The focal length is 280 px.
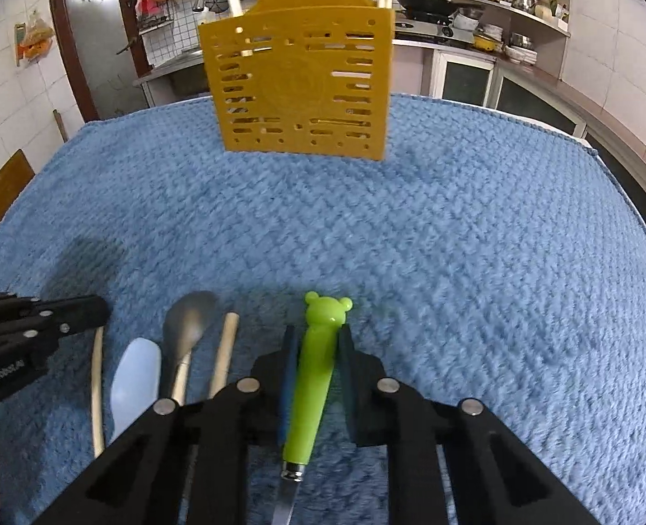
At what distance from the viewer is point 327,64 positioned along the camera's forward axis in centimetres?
16.6

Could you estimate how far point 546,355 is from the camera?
0.376 ft

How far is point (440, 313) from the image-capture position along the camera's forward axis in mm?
137

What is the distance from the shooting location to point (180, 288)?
0.496 ft

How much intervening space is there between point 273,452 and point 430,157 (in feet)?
0.82

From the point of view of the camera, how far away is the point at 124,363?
11.2 centimetres

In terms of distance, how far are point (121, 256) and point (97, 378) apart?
9.5 cm

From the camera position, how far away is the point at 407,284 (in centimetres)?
14.9

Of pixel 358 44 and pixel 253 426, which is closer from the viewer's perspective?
pixel 253 426

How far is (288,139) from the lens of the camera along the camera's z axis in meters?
0.23

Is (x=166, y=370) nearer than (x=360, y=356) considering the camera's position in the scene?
No

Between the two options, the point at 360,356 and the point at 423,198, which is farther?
the point at 423,198

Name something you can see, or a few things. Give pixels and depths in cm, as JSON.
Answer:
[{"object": "green bear-handled utensil", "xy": [315, 370], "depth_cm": 10.8}, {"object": "blue towel", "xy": [451, 257], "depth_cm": 15.9}, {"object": "yellow slotted utensil holder", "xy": [299, 85], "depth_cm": 18.3}, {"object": "metal spoon", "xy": [189, 320], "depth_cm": 13.4}, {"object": "light-blue spatula", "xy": [134, 378], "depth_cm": 10.9}]

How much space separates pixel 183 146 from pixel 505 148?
364 millimetres

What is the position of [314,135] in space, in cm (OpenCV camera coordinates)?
(-0.6, -10.7, 21.7)

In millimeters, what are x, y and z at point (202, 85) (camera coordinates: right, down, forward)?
(-493, -728, 894)

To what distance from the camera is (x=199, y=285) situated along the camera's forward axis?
15.2cm

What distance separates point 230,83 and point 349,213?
0.490 ft
